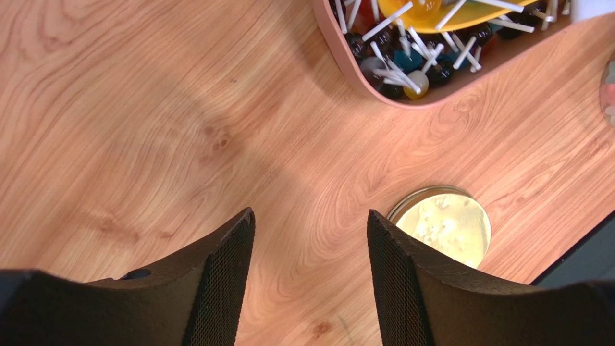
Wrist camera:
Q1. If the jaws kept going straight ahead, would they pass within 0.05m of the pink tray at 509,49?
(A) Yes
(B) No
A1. (B) No

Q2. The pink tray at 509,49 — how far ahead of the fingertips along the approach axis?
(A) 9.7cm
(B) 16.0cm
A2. (A) 9.7cm

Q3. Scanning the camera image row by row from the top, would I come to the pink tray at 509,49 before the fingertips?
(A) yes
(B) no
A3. (A) yes

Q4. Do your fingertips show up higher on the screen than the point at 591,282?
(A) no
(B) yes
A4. (B) yes

